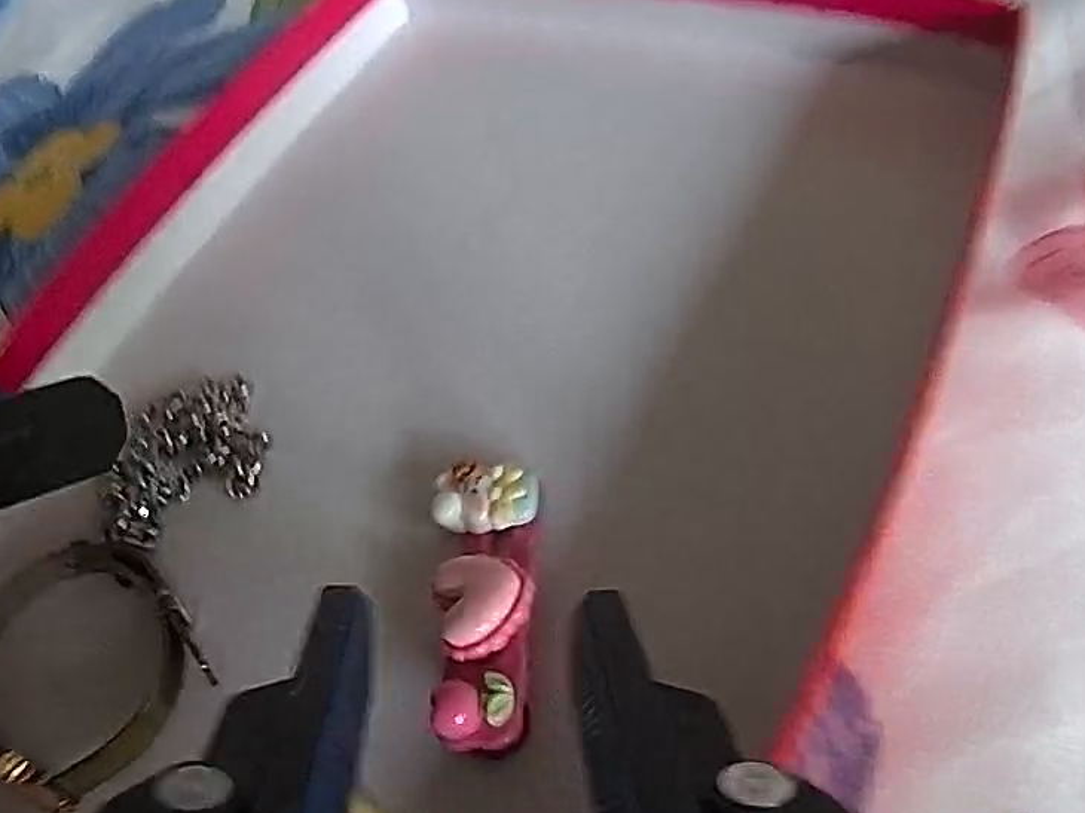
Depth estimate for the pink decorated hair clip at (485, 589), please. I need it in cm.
Approximately 15.9 centimeters.
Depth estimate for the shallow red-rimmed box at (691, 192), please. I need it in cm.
Approximately 21.4 centimeters.
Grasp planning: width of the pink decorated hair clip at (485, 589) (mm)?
Around 17 millimeters across.
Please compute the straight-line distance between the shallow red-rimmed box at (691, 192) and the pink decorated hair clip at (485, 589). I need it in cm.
That's roughly 11.2 centimeters.
